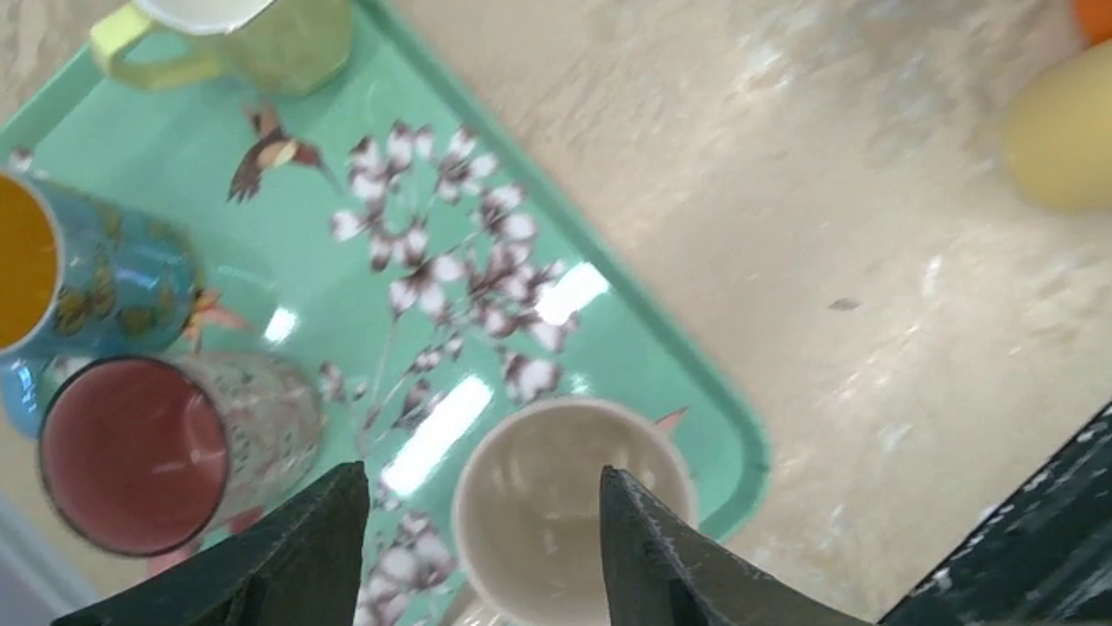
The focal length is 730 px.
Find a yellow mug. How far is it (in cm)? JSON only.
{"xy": [254, 9], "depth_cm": 30.3}
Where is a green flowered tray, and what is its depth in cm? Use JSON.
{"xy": [407, 261], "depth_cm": 41.4}
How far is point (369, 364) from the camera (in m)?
0.42
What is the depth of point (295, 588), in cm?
9.9
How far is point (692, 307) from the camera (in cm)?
40.9
